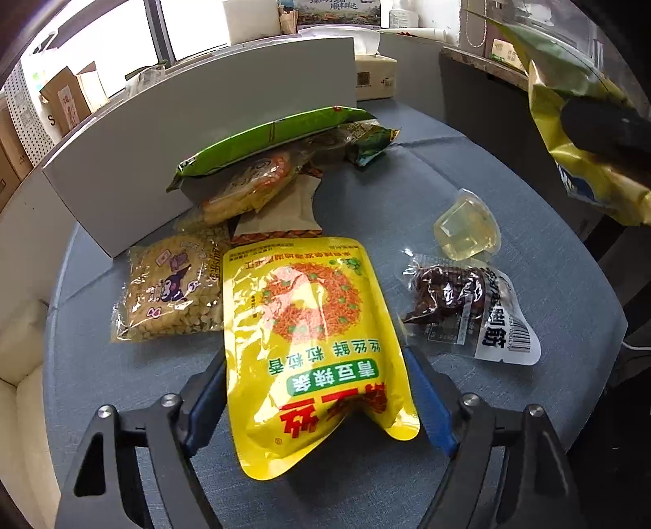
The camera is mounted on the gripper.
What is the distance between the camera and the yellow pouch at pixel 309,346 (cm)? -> 10
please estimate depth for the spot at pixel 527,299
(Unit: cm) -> 13
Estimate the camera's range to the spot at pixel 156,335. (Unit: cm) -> 13
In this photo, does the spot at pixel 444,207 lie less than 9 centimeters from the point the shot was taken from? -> nope
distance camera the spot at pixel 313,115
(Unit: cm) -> 14
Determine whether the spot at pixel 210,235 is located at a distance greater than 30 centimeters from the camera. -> nope
